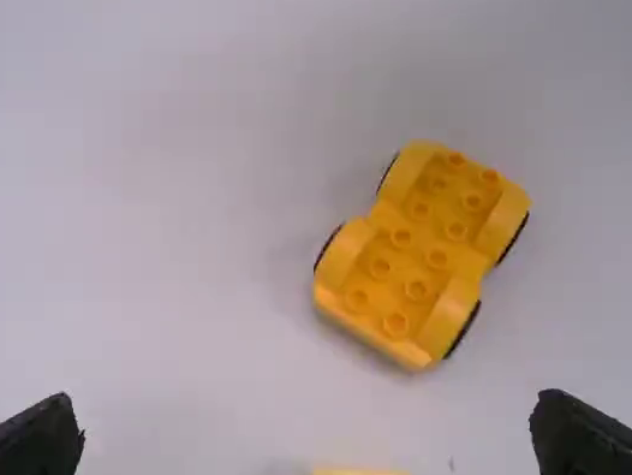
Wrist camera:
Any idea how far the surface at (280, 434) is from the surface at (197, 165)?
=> 13.2 centimeters
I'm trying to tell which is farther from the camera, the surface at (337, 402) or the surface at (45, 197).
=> The surface at (45, 197)
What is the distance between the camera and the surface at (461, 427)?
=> 17.4 centimeters
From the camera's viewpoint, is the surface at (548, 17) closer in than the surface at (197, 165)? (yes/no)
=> No
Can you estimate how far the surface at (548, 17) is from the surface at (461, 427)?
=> 25.9 centimeters
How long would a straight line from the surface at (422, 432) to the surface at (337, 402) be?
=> 3.3 centimeters
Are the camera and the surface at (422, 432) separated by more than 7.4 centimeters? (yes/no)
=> Yes
